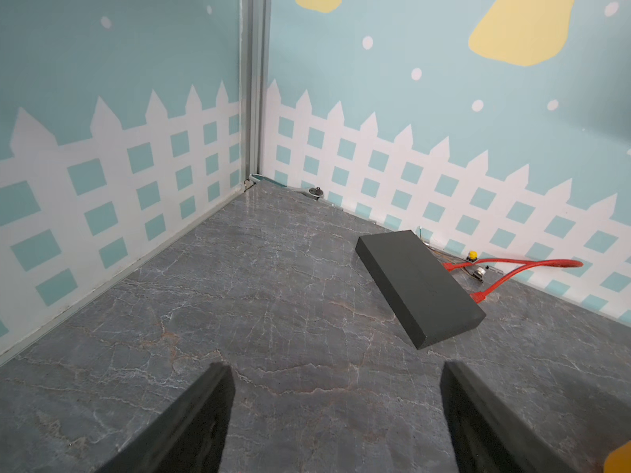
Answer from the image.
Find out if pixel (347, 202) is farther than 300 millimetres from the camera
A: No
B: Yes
B
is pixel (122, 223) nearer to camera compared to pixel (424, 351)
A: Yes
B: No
B
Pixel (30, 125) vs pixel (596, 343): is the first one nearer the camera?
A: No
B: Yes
B
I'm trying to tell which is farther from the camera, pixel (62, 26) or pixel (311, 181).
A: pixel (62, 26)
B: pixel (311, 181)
B
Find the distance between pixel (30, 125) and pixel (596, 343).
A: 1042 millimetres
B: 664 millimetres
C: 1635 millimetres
B
